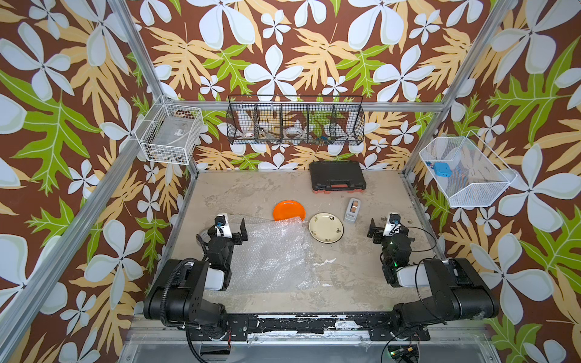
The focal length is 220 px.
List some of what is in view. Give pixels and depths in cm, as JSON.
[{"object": "blue small object", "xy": [443, 169], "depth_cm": 87.4}, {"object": "black base rail", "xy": [240, 328], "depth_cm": 75.2}, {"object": "black tool case", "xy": [326, 176], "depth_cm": 117.6}, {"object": "black wire basket", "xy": [256, 120], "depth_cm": 98.2}]
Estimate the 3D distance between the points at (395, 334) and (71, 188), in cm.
100.9
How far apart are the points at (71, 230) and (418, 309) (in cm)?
89.4
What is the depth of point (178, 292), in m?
0.455
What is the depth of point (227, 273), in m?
0.713
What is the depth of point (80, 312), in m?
0.574
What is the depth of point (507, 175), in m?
0.680
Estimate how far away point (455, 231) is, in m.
0.903
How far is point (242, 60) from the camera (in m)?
0.820
